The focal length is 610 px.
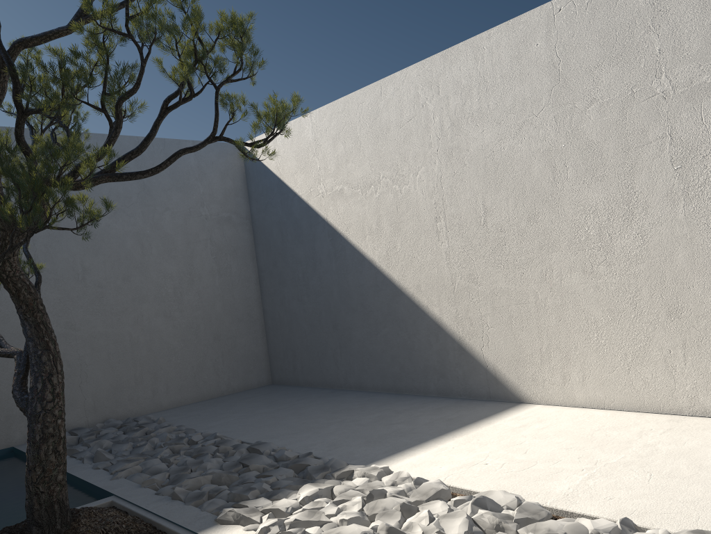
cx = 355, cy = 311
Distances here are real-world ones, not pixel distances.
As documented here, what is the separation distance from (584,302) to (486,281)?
809 mm

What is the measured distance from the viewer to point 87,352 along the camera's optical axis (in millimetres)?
5724

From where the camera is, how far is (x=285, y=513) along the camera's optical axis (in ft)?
9.58

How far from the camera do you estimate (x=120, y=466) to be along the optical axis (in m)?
4.05

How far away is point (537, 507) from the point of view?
2.58 meters

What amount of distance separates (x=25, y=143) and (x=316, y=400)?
377 centimetres

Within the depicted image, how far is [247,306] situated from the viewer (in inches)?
272

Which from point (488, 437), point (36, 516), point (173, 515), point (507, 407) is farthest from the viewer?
point (507, 407)

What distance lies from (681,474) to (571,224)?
190 centimetres

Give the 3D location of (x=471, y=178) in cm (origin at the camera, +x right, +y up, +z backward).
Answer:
(89, 102, -473)

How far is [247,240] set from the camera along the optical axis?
695 centimetres

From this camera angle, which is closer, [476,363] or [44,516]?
[44,516]

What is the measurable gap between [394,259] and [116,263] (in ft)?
8.90

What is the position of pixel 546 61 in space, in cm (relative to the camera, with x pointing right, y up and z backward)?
(129, 169, -417)

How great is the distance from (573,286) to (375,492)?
7.09 ft

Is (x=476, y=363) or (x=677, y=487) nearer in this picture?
(x=677, y=487)

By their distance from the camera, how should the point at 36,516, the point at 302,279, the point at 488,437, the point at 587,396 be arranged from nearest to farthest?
1. the point at 36,516
2. the point at 488,437
3. the point at 587,396
4. the point at 302,279

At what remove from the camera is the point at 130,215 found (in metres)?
6.06

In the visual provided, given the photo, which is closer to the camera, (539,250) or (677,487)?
(677,487)

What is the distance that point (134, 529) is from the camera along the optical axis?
9.47 feet

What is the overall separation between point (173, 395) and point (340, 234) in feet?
7.79

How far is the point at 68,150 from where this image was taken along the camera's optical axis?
6.80ft

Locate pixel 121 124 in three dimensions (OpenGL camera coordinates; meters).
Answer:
(-0.84, 0.67, -2.21)
